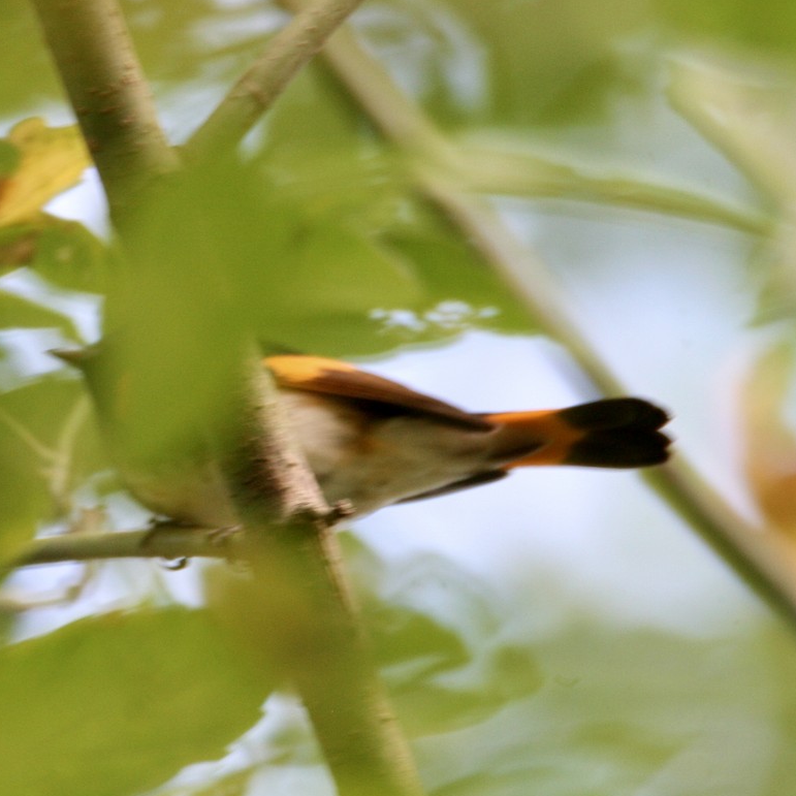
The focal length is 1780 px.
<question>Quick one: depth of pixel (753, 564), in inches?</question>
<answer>19.0</answer>
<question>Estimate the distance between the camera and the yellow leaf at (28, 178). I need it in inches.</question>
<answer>16.3</answer>
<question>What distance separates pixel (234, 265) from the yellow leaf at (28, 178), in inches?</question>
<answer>6.3</answer>
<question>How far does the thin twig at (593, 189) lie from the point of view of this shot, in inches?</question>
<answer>12.8</answer>
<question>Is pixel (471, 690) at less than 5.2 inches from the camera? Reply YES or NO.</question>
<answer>NO.</answer>
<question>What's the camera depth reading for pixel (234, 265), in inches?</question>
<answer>10.5</answer>
